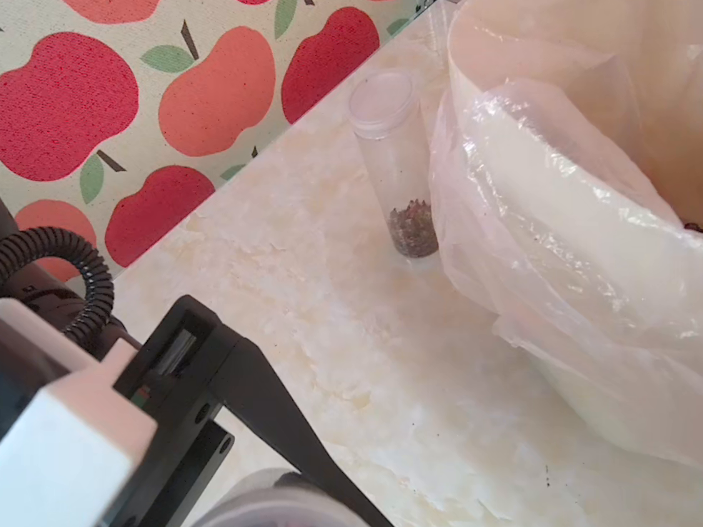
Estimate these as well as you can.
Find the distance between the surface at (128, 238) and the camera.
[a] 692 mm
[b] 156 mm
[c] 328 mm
[a]
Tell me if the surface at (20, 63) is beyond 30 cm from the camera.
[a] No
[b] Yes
[b]
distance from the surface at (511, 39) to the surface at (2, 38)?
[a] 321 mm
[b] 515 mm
[b]
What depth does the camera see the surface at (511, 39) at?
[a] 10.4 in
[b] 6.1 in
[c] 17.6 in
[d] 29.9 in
[a]
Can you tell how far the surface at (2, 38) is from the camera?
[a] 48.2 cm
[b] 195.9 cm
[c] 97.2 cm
[a]
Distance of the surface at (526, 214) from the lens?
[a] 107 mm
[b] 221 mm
[b]
